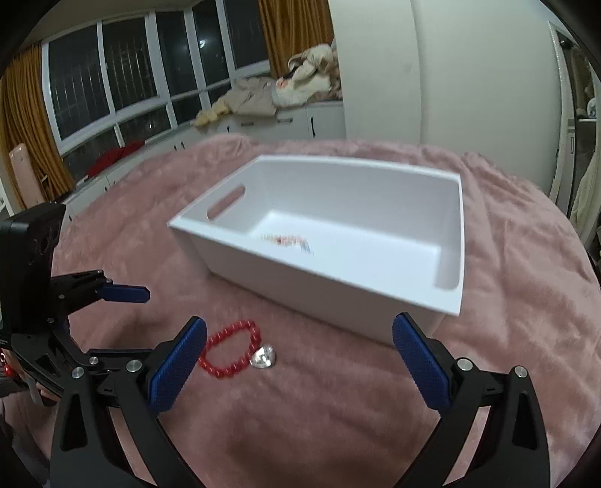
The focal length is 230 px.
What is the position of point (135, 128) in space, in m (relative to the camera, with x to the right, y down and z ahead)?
(-1.720, -1.274, 1.709)

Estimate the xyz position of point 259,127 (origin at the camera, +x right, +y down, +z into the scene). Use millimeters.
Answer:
(-315, -957, 1609)

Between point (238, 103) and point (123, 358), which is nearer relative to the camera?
point (123, 358)

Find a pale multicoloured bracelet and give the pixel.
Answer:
[287,239]

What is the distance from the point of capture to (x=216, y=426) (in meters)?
0.148

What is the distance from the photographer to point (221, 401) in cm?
16.9

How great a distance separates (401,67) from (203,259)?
1084 mm

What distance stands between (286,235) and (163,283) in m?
0.194

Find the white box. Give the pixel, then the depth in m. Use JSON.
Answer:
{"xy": [322, 277], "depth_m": 0.143}

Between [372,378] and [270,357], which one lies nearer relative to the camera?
[372,378]

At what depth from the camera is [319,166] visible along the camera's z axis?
11.29 inches

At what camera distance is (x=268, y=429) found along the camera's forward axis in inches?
5.64

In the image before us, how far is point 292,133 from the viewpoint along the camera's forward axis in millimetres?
1528

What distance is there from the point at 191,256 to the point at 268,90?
1.647 metres

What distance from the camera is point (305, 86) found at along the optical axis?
4.018ft

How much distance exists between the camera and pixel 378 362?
17.3cm

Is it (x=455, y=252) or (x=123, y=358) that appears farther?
(x=455, y=252)

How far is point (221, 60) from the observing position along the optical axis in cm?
186.2

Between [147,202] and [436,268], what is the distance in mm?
602
